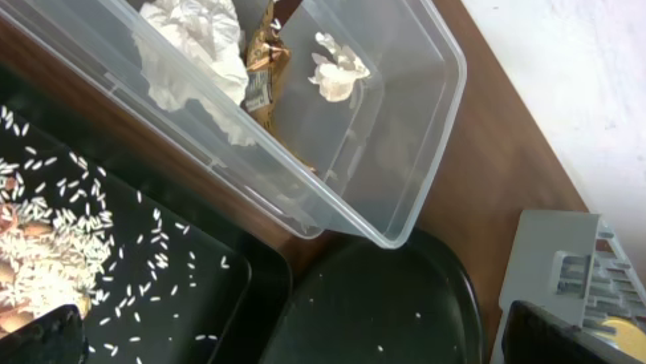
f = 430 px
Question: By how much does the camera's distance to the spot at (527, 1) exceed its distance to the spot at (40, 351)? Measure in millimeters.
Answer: ~473mm

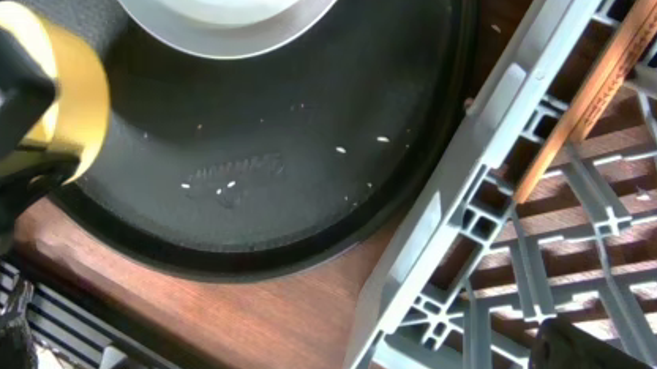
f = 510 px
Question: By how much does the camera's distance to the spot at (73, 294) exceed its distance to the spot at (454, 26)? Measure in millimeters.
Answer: ~140mm

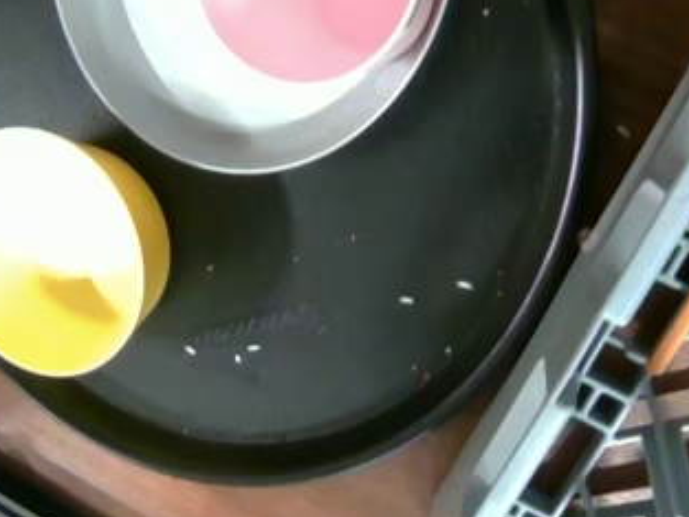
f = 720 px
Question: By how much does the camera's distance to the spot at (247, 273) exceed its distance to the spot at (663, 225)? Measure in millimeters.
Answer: ~154mm

